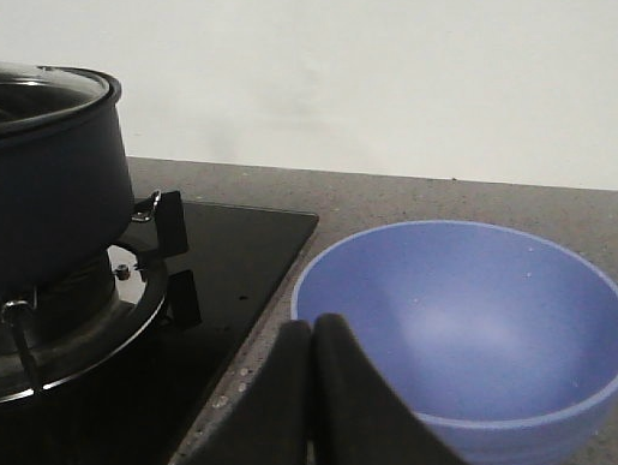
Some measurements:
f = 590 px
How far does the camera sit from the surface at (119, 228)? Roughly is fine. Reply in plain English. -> That's 34 cm.
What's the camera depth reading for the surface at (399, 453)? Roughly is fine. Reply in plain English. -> I'd estimate 7 cm.
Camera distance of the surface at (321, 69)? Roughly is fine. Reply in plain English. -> The camera is 55 cm from the surface at (321, 69).
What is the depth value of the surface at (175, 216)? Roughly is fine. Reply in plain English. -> Close to 41 cm.
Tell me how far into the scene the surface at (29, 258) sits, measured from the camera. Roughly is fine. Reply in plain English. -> 29 cm or so.
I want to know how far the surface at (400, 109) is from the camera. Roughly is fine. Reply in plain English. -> It's 55 cm away.
